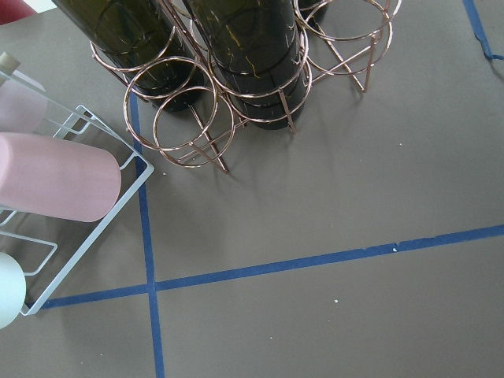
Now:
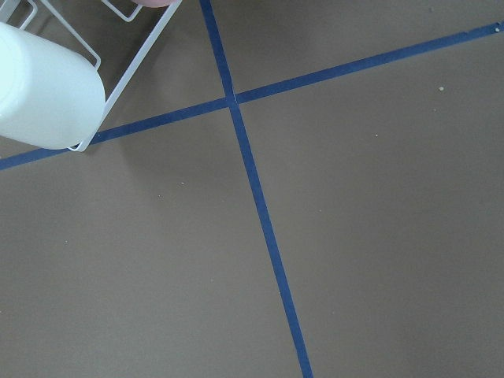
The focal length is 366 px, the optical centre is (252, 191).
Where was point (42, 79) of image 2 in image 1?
out of view
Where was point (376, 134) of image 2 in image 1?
[272, 336]
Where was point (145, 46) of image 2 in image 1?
[90, 237]
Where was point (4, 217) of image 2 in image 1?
out of view
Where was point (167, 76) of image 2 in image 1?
[106, 260]
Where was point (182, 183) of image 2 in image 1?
[101, 354]
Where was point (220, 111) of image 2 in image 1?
[141, 295]
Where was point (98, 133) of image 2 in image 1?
[47, 300]
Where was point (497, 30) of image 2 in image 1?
[394, 250]
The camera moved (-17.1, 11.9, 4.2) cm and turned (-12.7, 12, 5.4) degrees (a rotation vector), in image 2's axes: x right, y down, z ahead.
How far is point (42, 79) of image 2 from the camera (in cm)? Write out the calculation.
Match in image 1: out of view, so can't triangulate
Depth by eye ≈ 20.1 cm
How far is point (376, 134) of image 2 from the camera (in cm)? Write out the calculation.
Match in image 1: (272, 336)
Lens distortion: small
Without the rotation = (272, 336) rotated by (12.7, -12, -5.4) degrees = (205, 250)
Parallax in x = 205 - 376 = -171 px
Pixels from centre = 205 - 252 = -47 px
Depth = (focal length × move right - pixels from centre × move ahead) / parallax = (366 × (-17.1) - (-47) × 4.2) / (-171) = (-6258.6 - (-197.4)) / (-171) = -6061.2 / (-171) = 35.4 cm
